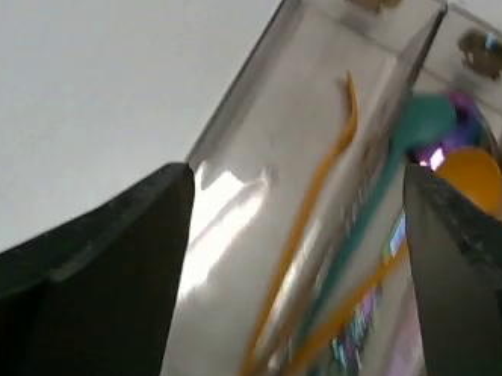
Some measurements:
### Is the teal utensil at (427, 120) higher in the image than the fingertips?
Yes.

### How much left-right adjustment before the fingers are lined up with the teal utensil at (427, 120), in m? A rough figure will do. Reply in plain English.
Seen from the wrist camera, the teal utensil at (427, 120) is offset from the fingertips by 0.07m to the right.

